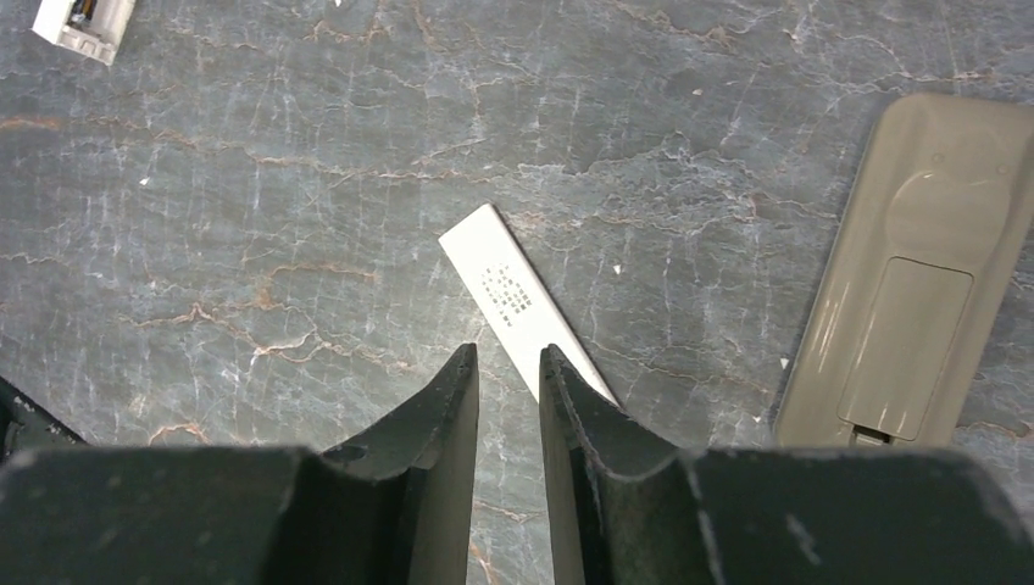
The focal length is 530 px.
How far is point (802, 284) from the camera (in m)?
0.195
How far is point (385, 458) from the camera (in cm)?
7.2
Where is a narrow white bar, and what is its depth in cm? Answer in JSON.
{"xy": [504, 285], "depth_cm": 22.6}
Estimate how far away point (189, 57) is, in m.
0.283
